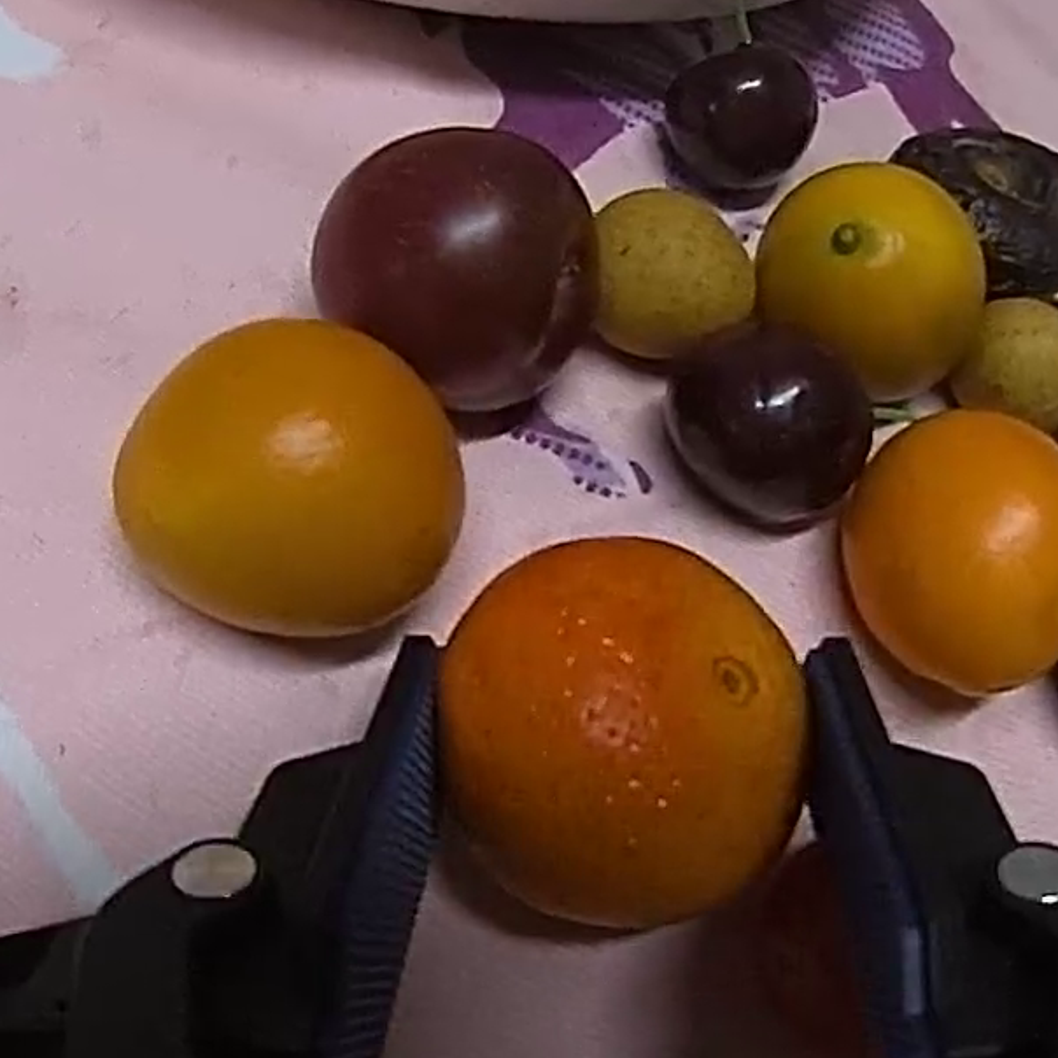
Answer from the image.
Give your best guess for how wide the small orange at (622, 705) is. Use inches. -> 1.4in
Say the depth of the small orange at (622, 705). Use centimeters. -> 9.7cm
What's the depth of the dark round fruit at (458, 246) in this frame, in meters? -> 0.127m
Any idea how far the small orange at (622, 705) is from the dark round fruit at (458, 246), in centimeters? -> 5.9cm
